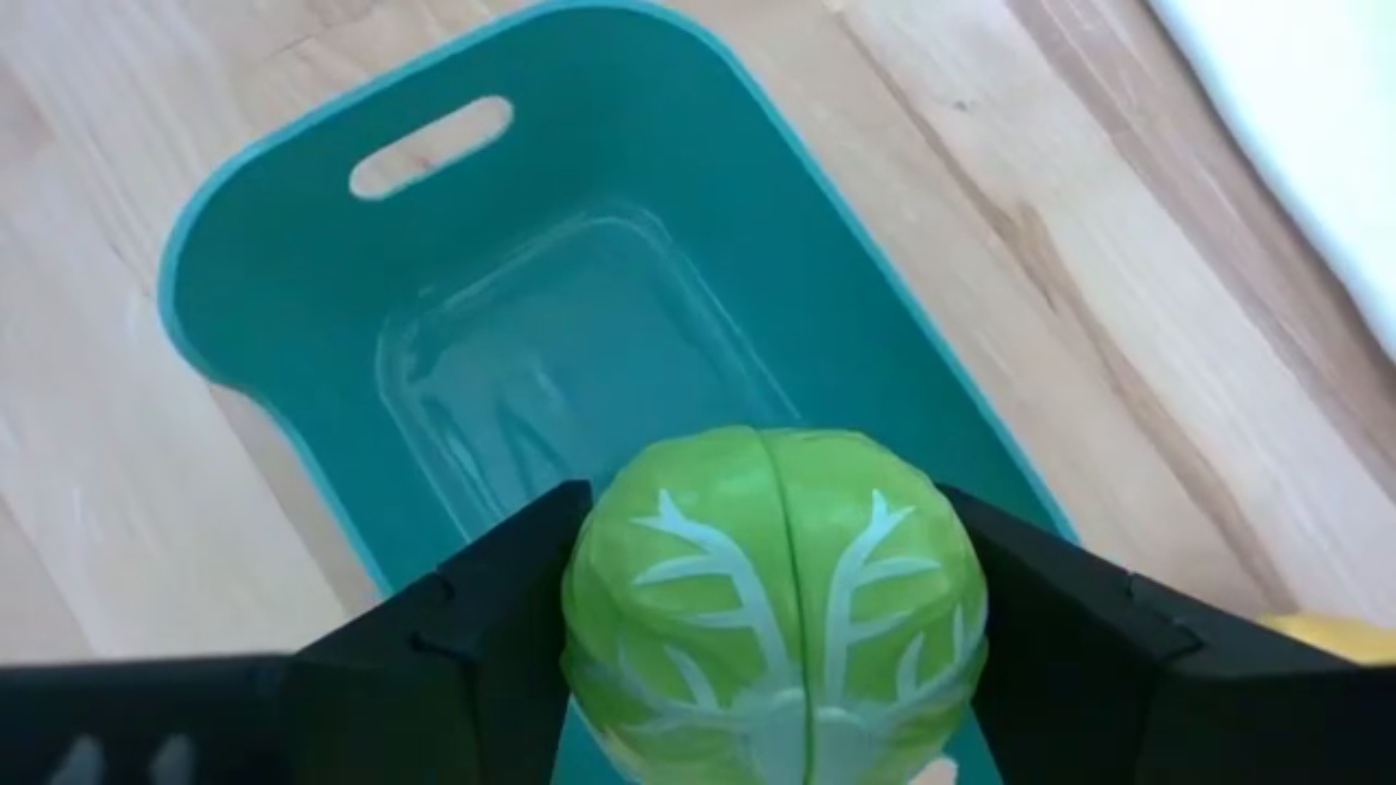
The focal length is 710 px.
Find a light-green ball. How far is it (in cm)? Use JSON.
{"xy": [777, 600], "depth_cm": 7.3}
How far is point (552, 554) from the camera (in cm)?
8.1
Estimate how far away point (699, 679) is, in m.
0.073
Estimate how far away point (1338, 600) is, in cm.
18.2
